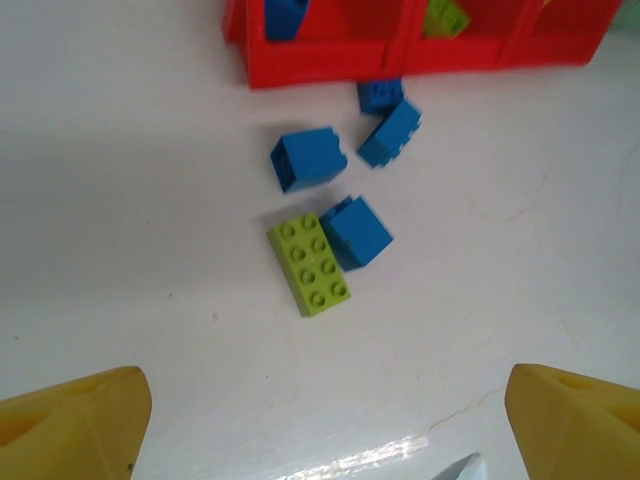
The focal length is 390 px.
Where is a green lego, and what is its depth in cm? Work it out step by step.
Pixel: (305, 255)
Edge pixels: (290, 221), (328, 308)
Apparent span = √((328 - 290)² + (308 - 221)²) = 95 px
Real span ≈ 6.1 cm
Depth = focal length × real span / apparent span = 390 × 6.1 / 95 = 25.0 cm
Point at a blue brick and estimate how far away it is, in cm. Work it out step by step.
Pixel: (307, 159)
Edge pixels: (274, 167), (339, 150)
Apparent span = √((339 - 274)² + (167 - 150)²) = 67 px
Real span ≈ 4.7 cm
Depth = focal length × real span / apparent span = 390 × 4.7 / 67 = 27.4 cm
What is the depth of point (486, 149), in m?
0.36
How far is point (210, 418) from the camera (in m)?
0.23
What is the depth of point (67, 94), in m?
0.24
